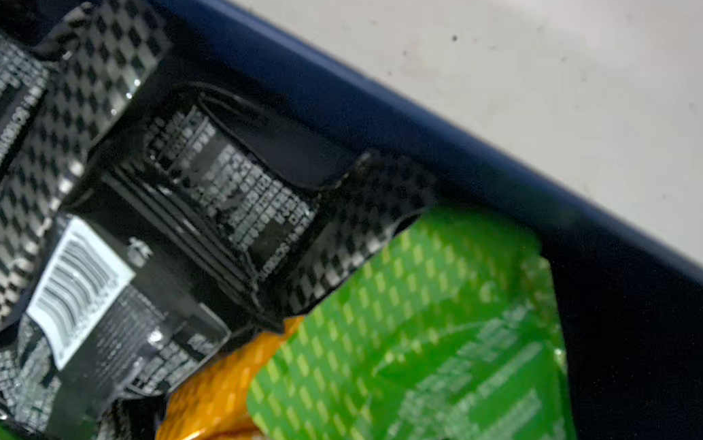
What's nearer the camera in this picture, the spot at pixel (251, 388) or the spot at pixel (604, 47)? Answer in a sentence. For the spot at pixel (251, 388) versus the spot at pixel (604, 47), closer to the camera is the spot at pixel (251, 388).
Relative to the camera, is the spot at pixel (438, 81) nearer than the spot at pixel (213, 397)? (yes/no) No.
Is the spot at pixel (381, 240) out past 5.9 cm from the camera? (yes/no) Yes.
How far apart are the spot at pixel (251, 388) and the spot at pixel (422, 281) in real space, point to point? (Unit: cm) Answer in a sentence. Taking depth into account, the spot at pixel (251, 388) and the spot at pixel (422, 281) are 3.7 cm apart.
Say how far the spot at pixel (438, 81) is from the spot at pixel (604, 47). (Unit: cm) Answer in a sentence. The distance separating the spot at pixel (438, 81) and the spot at pixel (604, 47) is roughly 4.2 cm.
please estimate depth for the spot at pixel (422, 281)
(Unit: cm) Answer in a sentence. The camera's distance to the spot at pixel (422, 281) comes out to 8.7 cm.
